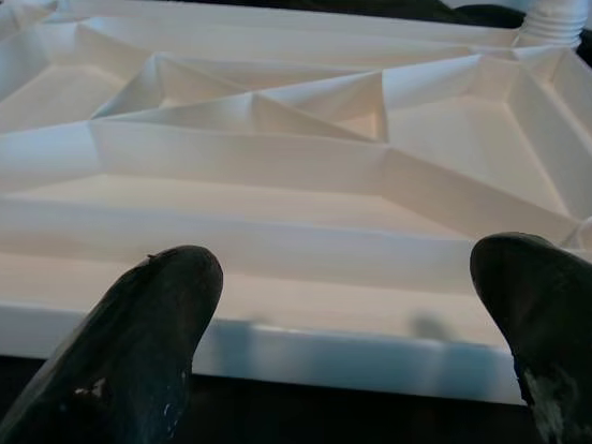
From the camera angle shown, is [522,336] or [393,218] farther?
[393,218]

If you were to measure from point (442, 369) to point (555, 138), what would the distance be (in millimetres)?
182

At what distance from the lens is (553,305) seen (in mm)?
70

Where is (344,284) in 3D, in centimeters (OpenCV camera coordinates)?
(1.9, 2.5, 16.9)

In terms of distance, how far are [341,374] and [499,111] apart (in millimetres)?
244

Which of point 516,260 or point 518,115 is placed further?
point 518,115

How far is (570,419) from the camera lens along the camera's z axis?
6.4 centimetres

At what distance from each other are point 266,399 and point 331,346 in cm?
3.7

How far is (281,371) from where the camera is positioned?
15.0 centimetres

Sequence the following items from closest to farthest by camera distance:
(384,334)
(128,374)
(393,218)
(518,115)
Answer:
1. (128,374)
2. (384,334)
3. (393,218)
4. (518,115)

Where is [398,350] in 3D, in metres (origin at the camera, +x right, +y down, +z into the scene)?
(0.033, 0.041, 0.136)

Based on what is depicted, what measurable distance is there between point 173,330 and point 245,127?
0.189 m

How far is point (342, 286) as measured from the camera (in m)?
0.169

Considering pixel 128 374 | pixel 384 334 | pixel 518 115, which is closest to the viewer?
pixel 128 374

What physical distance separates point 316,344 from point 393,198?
10.4cm

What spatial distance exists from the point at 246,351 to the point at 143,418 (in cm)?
8.1

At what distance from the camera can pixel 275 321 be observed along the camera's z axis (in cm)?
15.5

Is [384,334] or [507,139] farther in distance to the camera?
[507,139]

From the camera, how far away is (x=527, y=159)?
25.8 centimetres

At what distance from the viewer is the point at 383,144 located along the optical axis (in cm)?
21.1

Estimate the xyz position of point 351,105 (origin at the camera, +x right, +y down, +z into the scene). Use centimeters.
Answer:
(3.5, -7.3, 26.8)

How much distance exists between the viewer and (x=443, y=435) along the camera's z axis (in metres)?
0.145

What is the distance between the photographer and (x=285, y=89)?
0.253 m
